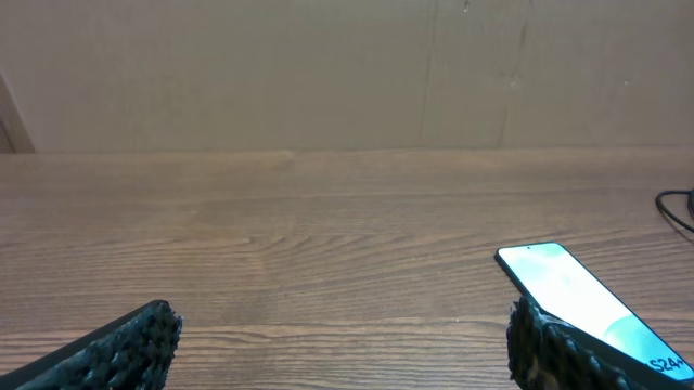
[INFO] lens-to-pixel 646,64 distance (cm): 58.0
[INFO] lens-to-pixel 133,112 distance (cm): 57.9
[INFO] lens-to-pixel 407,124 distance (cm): 60.9
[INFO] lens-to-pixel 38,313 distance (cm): 30.6
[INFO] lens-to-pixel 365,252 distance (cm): 37.8
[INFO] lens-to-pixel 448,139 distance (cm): 62.5
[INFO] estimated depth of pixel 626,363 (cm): 6.2
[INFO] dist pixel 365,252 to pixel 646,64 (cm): 59.0
